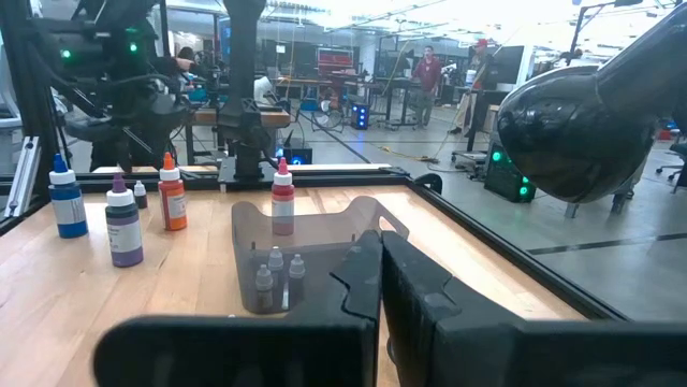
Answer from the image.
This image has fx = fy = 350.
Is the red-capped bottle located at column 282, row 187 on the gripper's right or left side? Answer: Easy: left.
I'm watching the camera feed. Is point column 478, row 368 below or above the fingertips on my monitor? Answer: In the image, point column 478, row 368 is below the fingertips.
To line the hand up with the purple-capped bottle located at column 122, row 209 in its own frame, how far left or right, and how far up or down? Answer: You'd move 28.8 centimeters left and 11.3 centimeters down.
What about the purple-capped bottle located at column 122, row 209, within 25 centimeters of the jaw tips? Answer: No
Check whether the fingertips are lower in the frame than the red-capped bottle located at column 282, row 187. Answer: Yes.
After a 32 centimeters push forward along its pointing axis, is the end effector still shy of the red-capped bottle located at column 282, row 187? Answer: Yes
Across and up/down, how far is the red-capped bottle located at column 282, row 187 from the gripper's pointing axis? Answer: You'd move 10.5 centimeters left and 12.1 centimeters down.
